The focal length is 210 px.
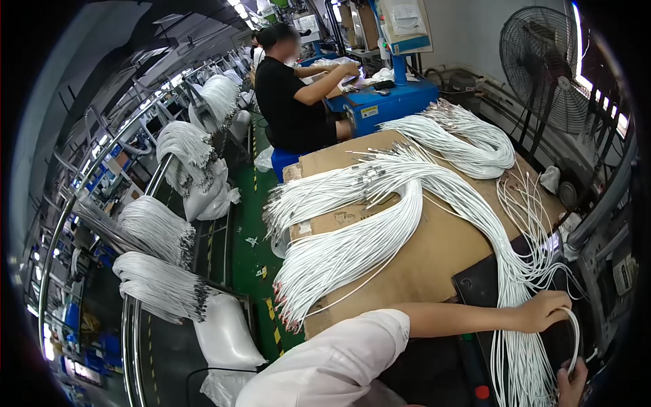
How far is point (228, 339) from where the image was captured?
94.6cm

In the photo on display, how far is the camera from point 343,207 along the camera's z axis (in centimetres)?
57.7

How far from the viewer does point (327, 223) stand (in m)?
0.565

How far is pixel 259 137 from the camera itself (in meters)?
3.325

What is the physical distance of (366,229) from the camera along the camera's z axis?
45.4 cm

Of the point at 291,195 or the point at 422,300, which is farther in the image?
the point at 291,195

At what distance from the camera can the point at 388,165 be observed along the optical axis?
488 mm

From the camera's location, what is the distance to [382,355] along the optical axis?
22.9 centimetres

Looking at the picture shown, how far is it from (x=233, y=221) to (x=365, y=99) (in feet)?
5.481

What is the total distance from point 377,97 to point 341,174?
56.5 centimetres

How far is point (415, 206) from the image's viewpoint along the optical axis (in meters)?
0.448

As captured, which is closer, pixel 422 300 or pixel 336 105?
pixel 422 300

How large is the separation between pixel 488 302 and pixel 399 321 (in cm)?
21.6

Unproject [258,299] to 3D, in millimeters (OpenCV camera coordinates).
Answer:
(-499, 631, 1353)

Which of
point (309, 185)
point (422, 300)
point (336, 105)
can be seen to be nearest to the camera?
point (422, 300)

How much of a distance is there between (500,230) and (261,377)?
496 mm

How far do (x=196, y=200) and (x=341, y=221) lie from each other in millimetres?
1608

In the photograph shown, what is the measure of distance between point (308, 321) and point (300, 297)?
60 millimetres

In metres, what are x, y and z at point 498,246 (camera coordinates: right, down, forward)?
(0.362, 0.073, 0.329)

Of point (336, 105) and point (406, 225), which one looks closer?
point (406, 225)

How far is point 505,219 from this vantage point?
15.39 inches

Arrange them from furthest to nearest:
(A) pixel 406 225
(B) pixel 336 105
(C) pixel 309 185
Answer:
(B) pixel 336 105 > (C) pixel 309 185 > (A) pixel 406 225

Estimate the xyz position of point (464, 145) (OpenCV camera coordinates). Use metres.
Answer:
(0.409, -0.198, 0.502)
